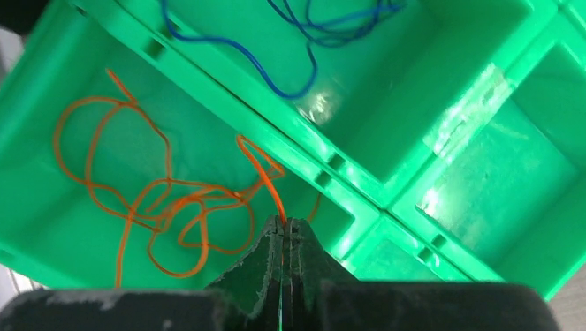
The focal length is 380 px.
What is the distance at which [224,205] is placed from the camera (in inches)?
9.91

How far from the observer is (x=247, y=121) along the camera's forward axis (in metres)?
0.16

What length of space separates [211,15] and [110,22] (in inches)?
3.19

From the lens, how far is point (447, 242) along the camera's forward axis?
19.5cm

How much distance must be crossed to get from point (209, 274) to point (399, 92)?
0.549 feet

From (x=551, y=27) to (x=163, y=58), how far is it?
170 millimetres

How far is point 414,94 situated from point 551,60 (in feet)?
0.22

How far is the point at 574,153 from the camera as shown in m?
0.26

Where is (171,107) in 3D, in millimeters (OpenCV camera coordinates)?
(-73, -35, 232)

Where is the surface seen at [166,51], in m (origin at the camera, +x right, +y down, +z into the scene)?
(-0.050, -0.045, 0.151)

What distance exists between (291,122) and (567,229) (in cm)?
23.5

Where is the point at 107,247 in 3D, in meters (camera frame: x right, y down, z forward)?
(-0.100, 0.044, 0.205)

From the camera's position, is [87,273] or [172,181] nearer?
[87,273]

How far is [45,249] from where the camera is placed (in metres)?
0.18

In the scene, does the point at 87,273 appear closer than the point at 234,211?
Yes

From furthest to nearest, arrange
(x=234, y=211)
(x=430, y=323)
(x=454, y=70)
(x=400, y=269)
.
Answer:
(x=400, y=269) → (x=234, y=211) → (x=454, y=70) → (x=430, y=323)

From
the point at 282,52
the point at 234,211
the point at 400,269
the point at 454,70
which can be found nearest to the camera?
the point at 454,70

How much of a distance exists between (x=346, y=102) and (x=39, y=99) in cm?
16.7

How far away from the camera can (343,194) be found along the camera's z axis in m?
0.18

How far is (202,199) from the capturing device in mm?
249

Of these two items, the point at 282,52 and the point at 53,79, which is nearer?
the point at 53,79

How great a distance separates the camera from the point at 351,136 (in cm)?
24.9

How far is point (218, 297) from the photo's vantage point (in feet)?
0.11
